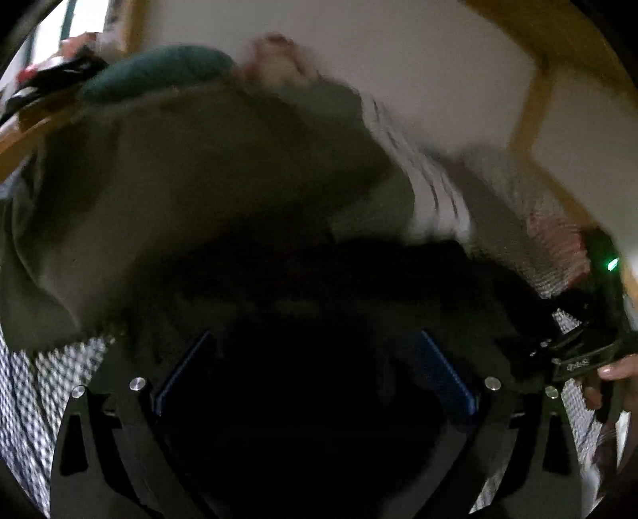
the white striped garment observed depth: 40.9 cm.
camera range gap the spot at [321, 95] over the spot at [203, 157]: 34.7 cm.
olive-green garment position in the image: [191, 191]
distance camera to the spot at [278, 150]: 26.7 cm.
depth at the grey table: No grey table visible.
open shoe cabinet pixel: Not in the image.
